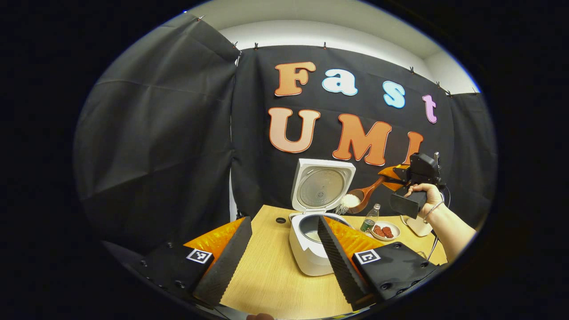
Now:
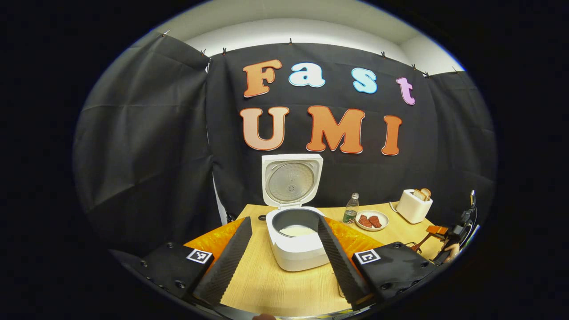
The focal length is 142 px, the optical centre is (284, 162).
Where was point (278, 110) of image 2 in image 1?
[308, 113]
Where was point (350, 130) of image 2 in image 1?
[376, 142]
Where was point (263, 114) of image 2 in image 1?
[293, 115]
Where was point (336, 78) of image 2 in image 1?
[367, 89]
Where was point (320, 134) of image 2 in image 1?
[348, 143]
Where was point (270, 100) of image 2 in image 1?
[301, 102]
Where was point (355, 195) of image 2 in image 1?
[377, 206]
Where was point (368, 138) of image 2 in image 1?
[391, 151]
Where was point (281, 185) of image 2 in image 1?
[312, 190]
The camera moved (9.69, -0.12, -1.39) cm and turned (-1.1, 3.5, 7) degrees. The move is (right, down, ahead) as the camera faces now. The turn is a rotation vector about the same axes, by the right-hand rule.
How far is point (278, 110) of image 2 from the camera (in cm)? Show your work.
Same point in image 1: (308, 113)
Lens distortion: too large to triangulate
Estimated depth ≈ 82.0 cm
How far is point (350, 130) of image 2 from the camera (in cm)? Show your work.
Same point in image 1: (376, 142)
Lens distortion: too large to triangulate
Estimated depth ≈ 78.6 cm
